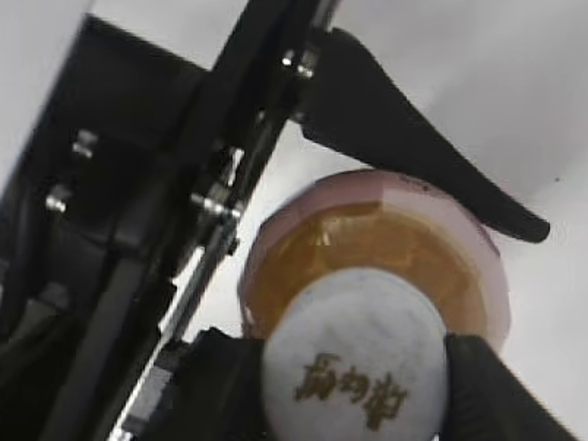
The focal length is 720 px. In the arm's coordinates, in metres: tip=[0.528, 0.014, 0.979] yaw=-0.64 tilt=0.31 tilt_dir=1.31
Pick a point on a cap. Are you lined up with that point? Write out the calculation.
Cap: at (354, 371)
Spot straight below the gripper: (356, 392)
Gap right in the image ≈ 0.000 m
Gap up in the image ≈ 0.008 m
Image right, in the arm's axes = (cos(yaw), sin(yaw)) = (cos(-0.64), sin(-0.64)) = (0.802, -0.597)
Image up, in the arm's axes = (-sin(yaw), cos(yaw)) = (0.597, 0.802)
Move = gap right × image right + gap up × image up = 0.000 × (0.802, -0.597) + 0.008 × (0.597, 0.802) = (0.005, 0.006) m
Target = tip + move = (0.528, 0.014) + (0.005, 0.006) = (0.533, 0.020) m
Distance to move = √(0.005² + 0.006²) = 0.008 m
Lined up (within 0.02 m)? 0.008 < 0.02, so yes
